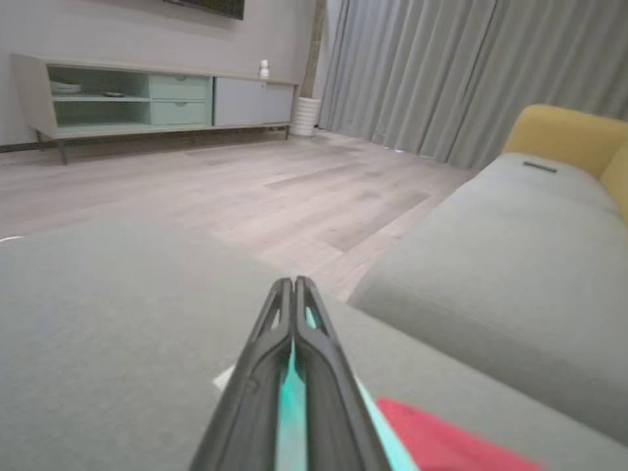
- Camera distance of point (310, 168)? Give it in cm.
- Roughly 240 centimeters
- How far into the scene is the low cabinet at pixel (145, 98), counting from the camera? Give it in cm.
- Roughly 190 centimeters
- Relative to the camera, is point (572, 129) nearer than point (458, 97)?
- Yes
